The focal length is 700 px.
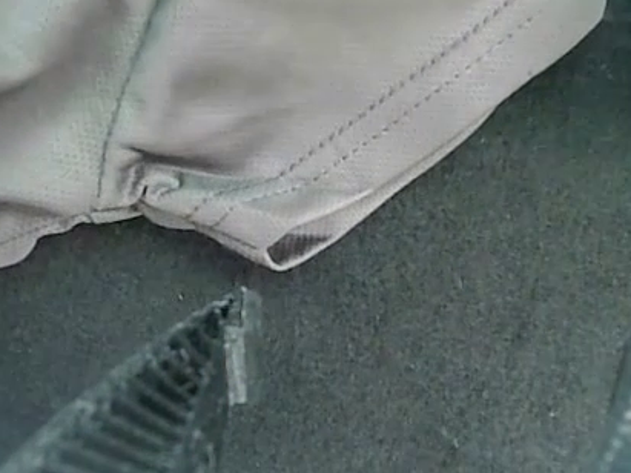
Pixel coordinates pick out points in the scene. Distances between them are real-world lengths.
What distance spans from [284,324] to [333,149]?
5.0 cm

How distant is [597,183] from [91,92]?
0.126 meters

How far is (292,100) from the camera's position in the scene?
155 mm

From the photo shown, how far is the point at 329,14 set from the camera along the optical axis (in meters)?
0.148

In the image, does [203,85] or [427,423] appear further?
[427,423]

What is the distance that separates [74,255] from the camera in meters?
0.176

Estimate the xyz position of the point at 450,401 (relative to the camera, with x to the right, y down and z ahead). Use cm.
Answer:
(3.5, 4.3, 18.9)

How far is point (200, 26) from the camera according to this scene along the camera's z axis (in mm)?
144

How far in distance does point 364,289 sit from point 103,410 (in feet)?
0.313

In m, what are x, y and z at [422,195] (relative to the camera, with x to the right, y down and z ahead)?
(0.027, -0.010, 0.178)

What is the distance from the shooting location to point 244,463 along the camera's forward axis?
0.617 feet

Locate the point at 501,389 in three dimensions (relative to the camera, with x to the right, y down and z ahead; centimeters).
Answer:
(4.9, 4.0, 18.9)

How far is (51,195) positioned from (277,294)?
6.1 centimetres

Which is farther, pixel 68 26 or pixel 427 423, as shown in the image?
pixel 427 423

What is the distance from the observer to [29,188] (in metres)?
0.151

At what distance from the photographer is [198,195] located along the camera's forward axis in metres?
0.157

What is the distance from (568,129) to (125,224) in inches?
4.51

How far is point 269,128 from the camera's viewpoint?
156 mm

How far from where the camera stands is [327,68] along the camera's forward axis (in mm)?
153

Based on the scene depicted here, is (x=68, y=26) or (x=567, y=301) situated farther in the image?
(x=567, y=301)

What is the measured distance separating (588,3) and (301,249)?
88mm
